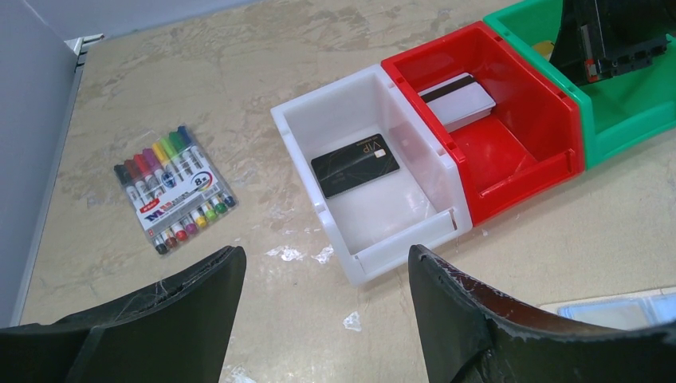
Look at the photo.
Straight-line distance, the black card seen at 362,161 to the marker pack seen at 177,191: 0.211 m.
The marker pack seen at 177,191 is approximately 0.098 m in width.
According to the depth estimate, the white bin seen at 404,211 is 0.349 m from the camera.
